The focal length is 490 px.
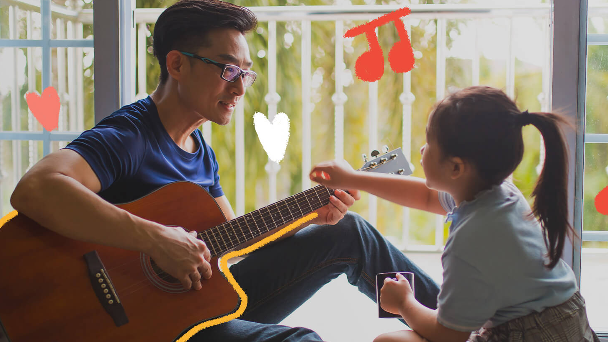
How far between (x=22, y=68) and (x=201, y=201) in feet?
3.21

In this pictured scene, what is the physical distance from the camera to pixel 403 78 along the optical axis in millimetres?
2674

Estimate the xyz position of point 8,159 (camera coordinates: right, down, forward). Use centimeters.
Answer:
(-105, -4, 178)

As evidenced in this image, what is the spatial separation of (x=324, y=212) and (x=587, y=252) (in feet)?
4.58

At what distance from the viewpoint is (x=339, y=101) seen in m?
2.63

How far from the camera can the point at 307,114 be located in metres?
2.64

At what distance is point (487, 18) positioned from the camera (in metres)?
2.57

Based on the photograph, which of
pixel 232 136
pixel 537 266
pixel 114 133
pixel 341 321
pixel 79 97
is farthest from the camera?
pixel 232 136

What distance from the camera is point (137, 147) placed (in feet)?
3.73

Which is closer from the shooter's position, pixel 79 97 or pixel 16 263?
pixel 16 263

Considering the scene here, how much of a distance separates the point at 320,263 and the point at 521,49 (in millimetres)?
1890

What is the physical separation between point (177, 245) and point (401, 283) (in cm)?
49

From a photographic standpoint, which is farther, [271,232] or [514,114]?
[271,232]

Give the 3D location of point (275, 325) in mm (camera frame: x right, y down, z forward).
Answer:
(-67, 365, 1155)

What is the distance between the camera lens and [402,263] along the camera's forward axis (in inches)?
48.8

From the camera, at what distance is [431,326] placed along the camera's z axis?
3.12 ft

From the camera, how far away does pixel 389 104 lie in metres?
2.72

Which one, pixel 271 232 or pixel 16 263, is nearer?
pixel 16 263

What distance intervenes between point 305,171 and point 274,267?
148 centimetres

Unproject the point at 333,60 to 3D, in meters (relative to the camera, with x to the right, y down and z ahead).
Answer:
(0.16, -0.59, 2.66)

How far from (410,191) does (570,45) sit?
745 mm

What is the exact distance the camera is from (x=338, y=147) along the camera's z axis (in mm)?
2707

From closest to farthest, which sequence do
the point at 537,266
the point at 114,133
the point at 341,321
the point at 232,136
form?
the point at 537,266
the point at 114,133
the point at 341,321
the point at 232,136
